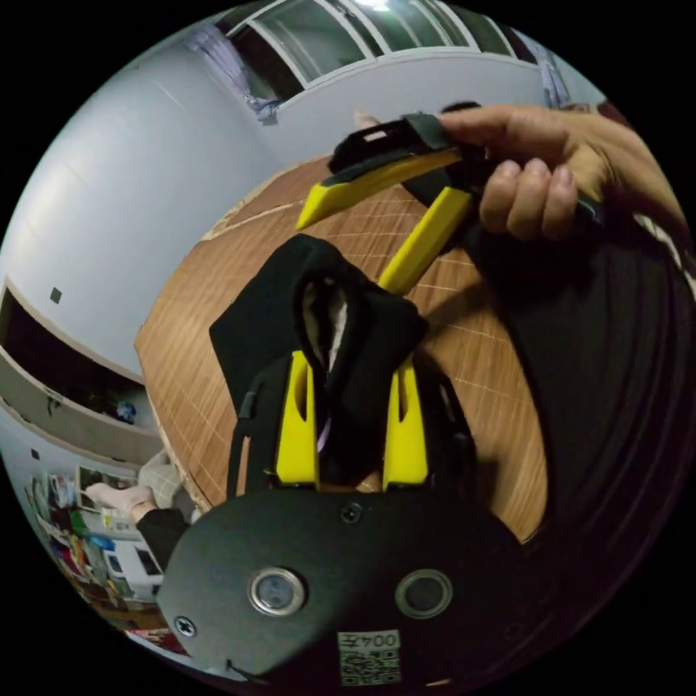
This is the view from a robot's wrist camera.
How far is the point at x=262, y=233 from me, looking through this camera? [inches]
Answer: It's 25.7 inches away.
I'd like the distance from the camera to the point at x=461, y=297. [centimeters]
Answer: Approximately 28.2 centimeters.
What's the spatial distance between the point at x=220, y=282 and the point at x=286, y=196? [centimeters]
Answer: Somewhere around 56.2 centimeters.
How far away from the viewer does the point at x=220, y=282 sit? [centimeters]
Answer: It's roughly 61.1 centimeters from the lens.
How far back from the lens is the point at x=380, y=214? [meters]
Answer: About 0.436 meters.
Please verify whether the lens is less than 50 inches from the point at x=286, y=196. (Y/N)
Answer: Y
